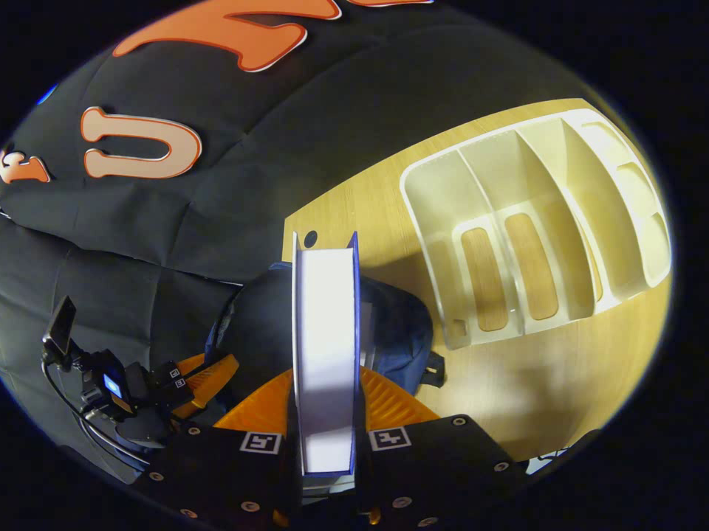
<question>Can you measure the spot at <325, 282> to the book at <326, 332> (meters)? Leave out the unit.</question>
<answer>0.030</answer>
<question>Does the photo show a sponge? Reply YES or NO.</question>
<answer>NO</answer>
